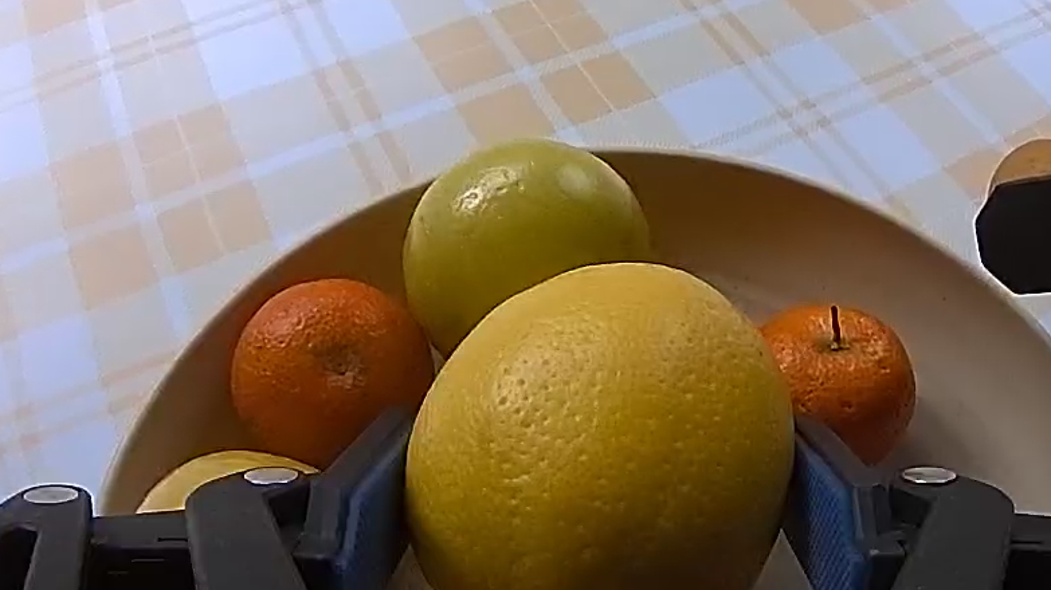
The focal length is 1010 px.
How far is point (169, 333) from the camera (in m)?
0.209
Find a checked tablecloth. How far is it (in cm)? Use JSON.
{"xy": [79, 93], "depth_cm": 25.2}
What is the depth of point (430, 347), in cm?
18.4
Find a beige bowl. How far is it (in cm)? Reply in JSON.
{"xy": [984, 382], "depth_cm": 19.8}
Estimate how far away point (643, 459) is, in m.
0.108
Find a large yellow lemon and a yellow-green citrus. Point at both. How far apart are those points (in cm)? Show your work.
Large yellow lemon: pixel (603, 468), depth ~ 10.7 cm
Yellow-green citrus: pixel (529, 233), depth ~ 17.5 cm
Difference across the image ~ 2.6 cm
Depth difference = 17.5 - 10.7 = 6.8 cm
Total distance = sqrt(difference across the image**2 + depth difference**2) = sqrt(2.6**2 + 6.8**2) = 7.3 cm
